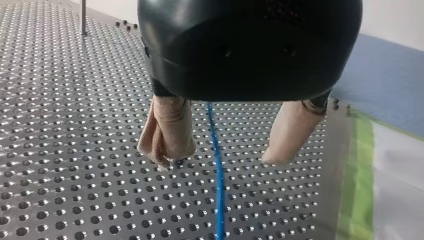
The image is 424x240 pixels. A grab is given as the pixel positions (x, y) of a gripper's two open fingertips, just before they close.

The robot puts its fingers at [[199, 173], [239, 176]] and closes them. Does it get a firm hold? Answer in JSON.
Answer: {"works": false, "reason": "off_balance"}

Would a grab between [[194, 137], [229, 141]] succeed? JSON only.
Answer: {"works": true}

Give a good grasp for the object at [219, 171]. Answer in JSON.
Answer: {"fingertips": [[203, 141], [222, 143]]}

